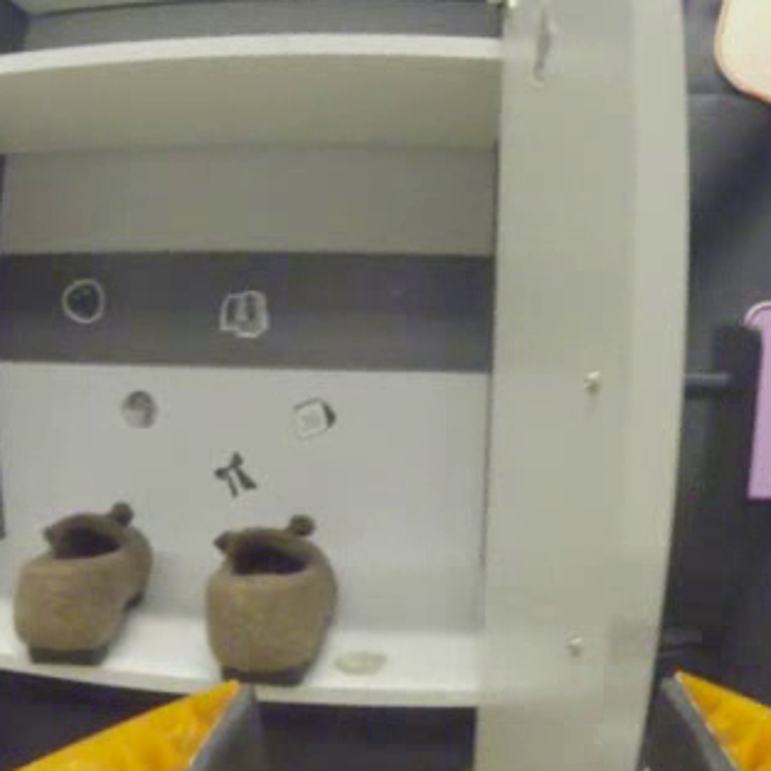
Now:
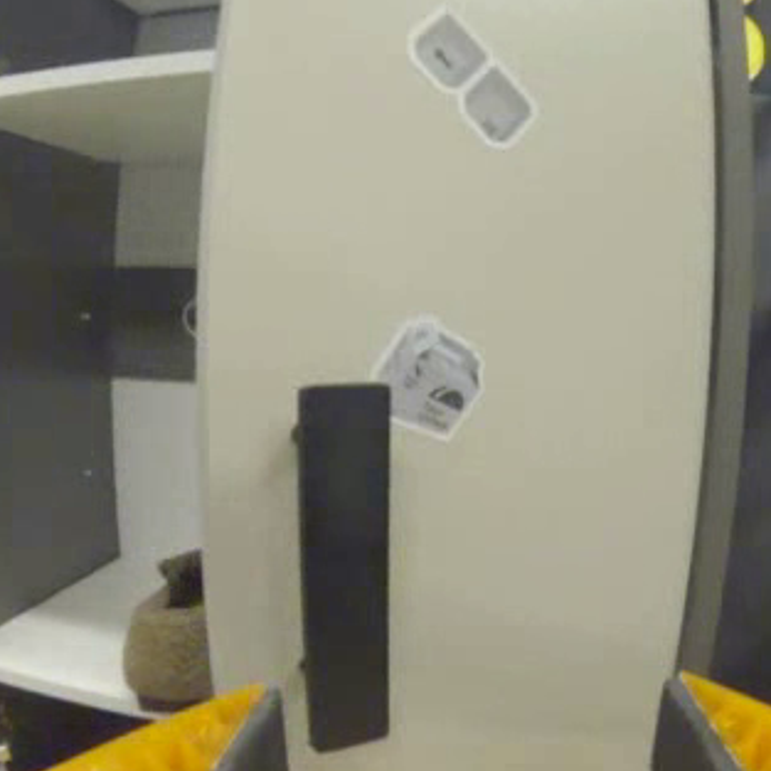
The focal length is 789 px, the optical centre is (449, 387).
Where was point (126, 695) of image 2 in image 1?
[18, 650]
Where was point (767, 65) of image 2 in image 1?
hidden
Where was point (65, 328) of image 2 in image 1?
out of view
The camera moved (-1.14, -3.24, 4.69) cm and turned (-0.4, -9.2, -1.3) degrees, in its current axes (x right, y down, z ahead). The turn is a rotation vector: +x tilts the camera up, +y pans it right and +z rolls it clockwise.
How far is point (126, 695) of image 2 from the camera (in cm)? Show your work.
Match in image 1: (18, 650)
Lens distortion: too large to triangulate
Estimated depth ≈ 46.5 cm
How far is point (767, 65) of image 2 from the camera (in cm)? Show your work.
Match in image 1: hidden, so can't triangulate
Estimated depth ≈ 92.7 cm
